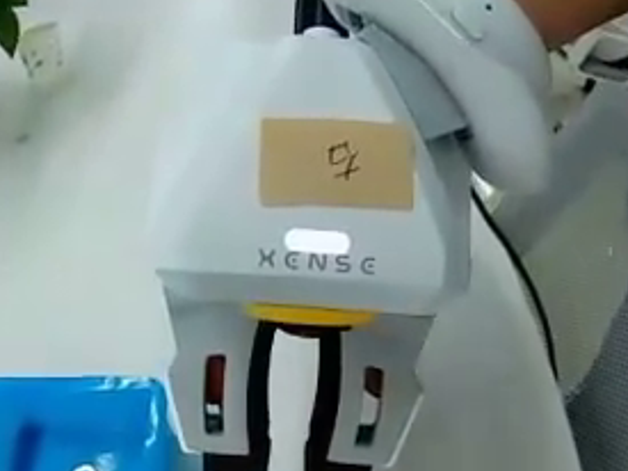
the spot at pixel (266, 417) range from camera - 15.9 centimetres.
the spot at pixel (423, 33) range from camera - 8.8 centimetres.
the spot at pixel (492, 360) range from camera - 30.2 centimetres.
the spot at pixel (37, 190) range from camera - 42.5 centimetres.
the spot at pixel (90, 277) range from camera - 34.4 centimetres.
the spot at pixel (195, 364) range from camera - 14.6 centimetres.
